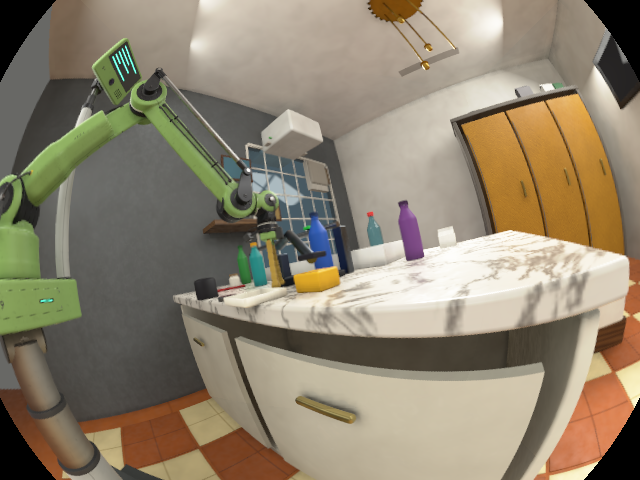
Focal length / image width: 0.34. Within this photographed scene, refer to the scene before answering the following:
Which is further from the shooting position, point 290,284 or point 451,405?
point 290,284

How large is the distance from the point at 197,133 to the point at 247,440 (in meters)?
2.535

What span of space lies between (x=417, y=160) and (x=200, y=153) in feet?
9.984

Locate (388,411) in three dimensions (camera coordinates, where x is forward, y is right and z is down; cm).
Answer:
(27.7, 11.9, 29.9)

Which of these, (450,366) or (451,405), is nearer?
(451,405)

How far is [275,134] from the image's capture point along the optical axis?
2236 mm

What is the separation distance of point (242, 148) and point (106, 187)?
4.936 ft

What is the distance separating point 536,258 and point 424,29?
8.567ft

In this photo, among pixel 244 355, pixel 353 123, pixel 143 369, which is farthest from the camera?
pixel 353 123

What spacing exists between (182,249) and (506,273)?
6.251 ft

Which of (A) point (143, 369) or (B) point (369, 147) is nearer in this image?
(A) point (143, 369)

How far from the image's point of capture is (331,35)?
1.434 meters

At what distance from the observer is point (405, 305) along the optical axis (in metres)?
0.249

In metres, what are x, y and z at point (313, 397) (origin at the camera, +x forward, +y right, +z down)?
(0.396, -0.015, 0.356)

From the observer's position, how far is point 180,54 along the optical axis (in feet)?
3.833

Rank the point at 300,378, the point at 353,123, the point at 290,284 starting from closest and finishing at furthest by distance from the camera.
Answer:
the point at 300,378, the point at 290,284, the point at 353,123

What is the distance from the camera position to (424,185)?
9.097 feet

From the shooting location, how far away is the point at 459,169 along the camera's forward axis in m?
2.409

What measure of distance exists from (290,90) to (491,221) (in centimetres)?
299.2

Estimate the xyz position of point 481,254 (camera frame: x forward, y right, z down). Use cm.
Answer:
(42.8, 40.1, 3.6)

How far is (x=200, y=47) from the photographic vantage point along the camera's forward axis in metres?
1.194

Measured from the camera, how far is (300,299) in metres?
0.449

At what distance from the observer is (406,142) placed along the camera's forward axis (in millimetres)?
2864
